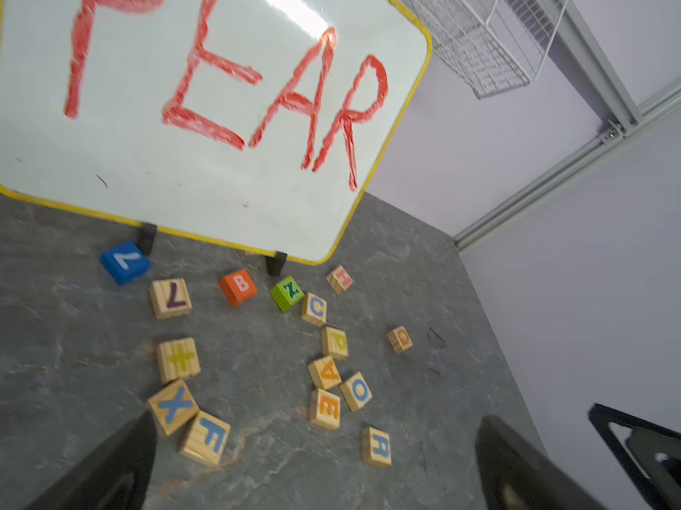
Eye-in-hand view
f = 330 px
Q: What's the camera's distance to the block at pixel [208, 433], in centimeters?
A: Approximately 26.7 cm.
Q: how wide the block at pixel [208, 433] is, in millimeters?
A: About 33 mm.
